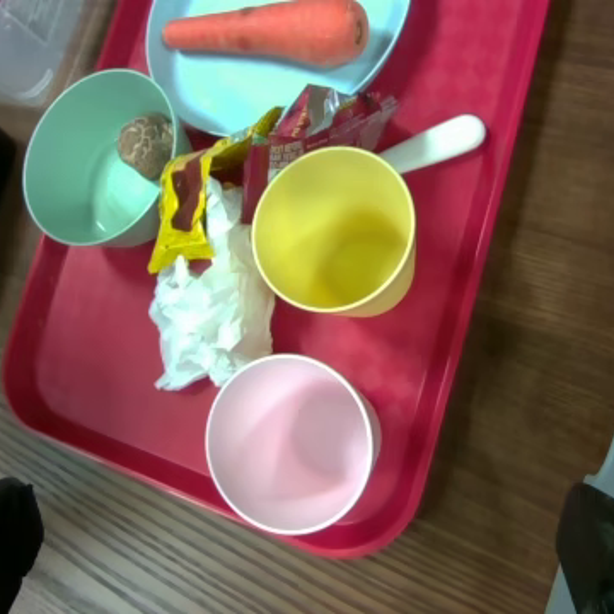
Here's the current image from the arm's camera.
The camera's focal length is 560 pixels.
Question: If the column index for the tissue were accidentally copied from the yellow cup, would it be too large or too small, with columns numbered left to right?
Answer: Too large.

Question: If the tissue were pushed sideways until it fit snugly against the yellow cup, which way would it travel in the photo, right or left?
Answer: Right.

